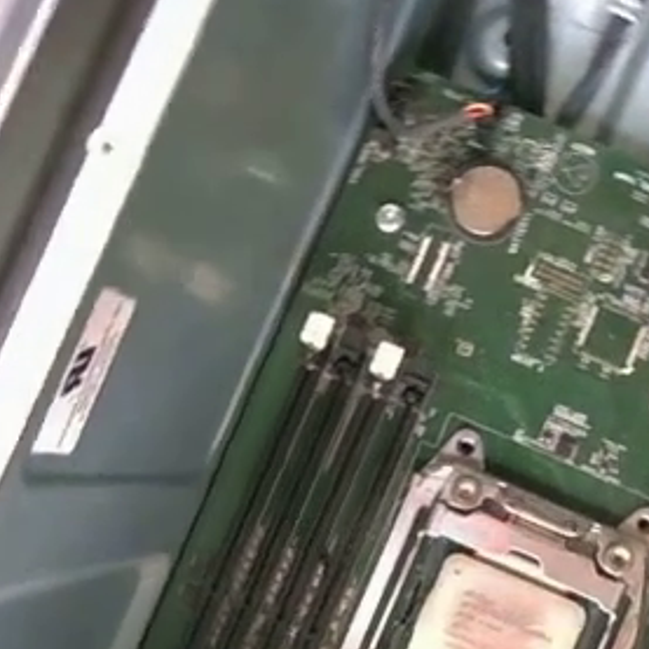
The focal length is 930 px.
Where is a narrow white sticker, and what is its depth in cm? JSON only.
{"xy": [99, 352], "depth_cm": 16.1}
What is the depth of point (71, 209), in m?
0.120
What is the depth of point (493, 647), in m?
0.257
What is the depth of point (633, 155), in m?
0.269
